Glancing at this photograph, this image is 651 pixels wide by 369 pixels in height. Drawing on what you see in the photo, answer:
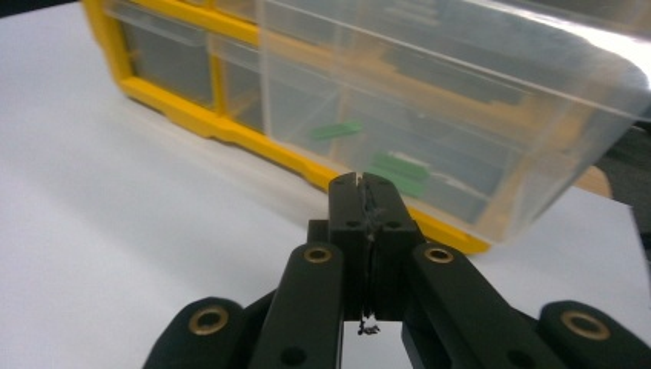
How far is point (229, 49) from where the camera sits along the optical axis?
0.25m

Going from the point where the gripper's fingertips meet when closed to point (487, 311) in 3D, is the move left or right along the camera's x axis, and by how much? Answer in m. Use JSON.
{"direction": "right", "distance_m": 0.019}

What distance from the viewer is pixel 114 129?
324 millimetres

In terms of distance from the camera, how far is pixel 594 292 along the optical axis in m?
0.25

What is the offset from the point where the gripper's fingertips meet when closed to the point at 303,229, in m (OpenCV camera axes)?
(-0.026, 0.030, 0.153)

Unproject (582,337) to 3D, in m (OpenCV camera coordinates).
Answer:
(0.040, 0.024, 0.052)

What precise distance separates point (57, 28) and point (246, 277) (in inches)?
18.81

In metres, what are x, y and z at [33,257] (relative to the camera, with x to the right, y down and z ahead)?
(-0.197, 0.050, 0.223)

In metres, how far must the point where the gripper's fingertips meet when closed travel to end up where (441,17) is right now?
0.10

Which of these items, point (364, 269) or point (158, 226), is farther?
point (158, 226)

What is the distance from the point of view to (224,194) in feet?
0.93

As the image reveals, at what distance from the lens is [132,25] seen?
0.31 meters

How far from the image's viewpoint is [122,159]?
0.30 meters

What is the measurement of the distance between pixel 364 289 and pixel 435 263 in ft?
0.07

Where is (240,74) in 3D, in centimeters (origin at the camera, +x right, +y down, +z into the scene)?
(-7.0, -9.1, 27.8)

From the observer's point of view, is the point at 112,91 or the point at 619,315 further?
the point at 112,91

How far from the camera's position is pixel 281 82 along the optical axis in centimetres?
23.2

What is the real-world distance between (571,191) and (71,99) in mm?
531

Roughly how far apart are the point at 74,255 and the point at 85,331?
58mm

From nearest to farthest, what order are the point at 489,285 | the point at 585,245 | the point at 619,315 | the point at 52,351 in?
the point at 489,285
the point at 52,351
the point at 619,315
the point at 585,245

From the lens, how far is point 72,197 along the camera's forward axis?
26.2 centimetres

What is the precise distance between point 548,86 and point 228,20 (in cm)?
21.2

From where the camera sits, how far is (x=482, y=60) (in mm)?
151

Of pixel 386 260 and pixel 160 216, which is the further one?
pixel 160 216

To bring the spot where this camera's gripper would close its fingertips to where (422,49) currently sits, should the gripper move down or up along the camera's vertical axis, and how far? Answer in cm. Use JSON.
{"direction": "up", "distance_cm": 7.2}

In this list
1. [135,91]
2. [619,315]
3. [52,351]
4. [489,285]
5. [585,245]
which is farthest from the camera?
[135,91]

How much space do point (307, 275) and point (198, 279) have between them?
7.35 inches
